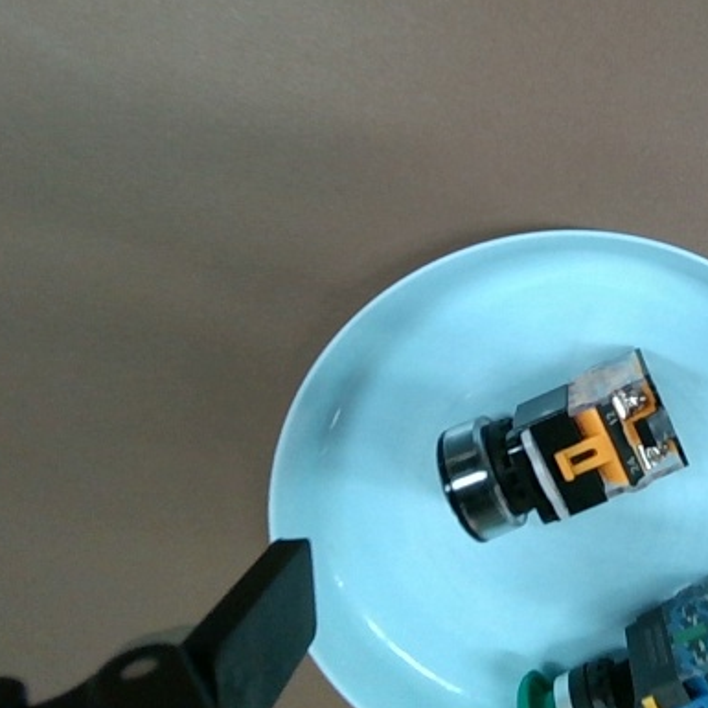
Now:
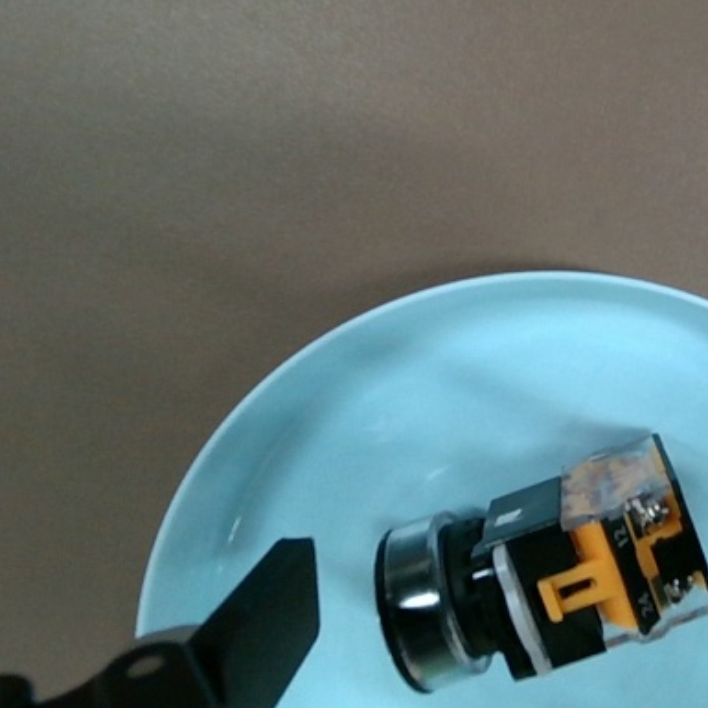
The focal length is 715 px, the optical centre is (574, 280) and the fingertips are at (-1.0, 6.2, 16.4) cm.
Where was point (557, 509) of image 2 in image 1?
[565, 403]
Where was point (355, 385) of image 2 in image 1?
[406, 331]
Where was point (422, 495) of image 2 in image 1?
[465, 407]
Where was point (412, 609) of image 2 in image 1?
[468, 486]
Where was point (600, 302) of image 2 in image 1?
[587, 252]
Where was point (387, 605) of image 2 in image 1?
[449, 482]
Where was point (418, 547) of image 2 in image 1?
[467, 440]
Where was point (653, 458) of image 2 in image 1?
[634, 364]
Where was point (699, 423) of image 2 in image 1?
[673, 340]
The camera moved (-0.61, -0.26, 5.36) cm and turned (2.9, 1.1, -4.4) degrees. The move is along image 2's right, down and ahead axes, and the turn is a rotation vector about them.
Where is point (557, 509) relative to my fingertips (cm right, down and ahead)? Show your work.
Match in image 1: (565, 403)
Lens distortion: small
Without the rotation = (565, 403) rotated by (-2.9, -1.1, 4.4) degrees = (540, 439)
Parallax in y = 439 − 509 = -70 px
Pixels from centre = 439 − 280 = 159 px
Depth = (focal length × move down − pixels from centre × move ahead) ÷ parallax = (715 × (-0.26) − 159 × 5.36) ÷ (-70) = (-185.9 − 852.24) ÷ (-70) = -1038.14 ÷ (-70) = 14.8 cm
Right of the camera = (x − centre x) × depth ÷ focal length = (557 − 574) × 14.8 ÷ 715 = -0.4 cm
Down from the camera = (y − centre y) × depth ÷ focal length = (509 − 280) × 14.8 ÷ 715 = 4.7 cm
Offset = (right, down, depth) − fingertips = (-0.4, 4.7, 14.8) − (-1.0, 6.2, 16.4) = (0.6, -1.5, -1.6) cm
If I closed now, would that point be between the fingertips? maybe
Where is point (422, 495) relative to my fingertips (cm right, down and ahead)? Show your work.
Match in image 1: (465, 407)
Lens distortion: small
Without the rotation = (465, 407) rotated by (-2.9, -1.1, 4.4) degrees = (439, 436)
Parallax in y = 436 − 495 = -59 px
Pixels from centre = 436 − 280 = 156 px
Depth = (focal length × move down − pixels from centre × move ahead) ÷ parallax = (715 × (-0.26) − 156 × 5.36) ÷ (-59) = (-185.9 − 836.16) ÷ (-59) = -1022.06 ÷ (-59) = 17.3 cm
Right of the camera = (x − centre x) × depth ÷ focal length = (422 − 574) × 17.3 ÷ 715 = -3.7 cm
Down from the camera = (y − centre y) × depth ÷ focal length = (495 − 280) × 17.3 ÷ 715 = 5.2 cm
Offset = (right, down, depth) − fingertips = (-3.7, 5.2, 17.3) − (-1.0, 6.2, 16.4) = (-2.7, -1.0, 0.9) cm
If I closed now, would that point be between the fingertips? maybe
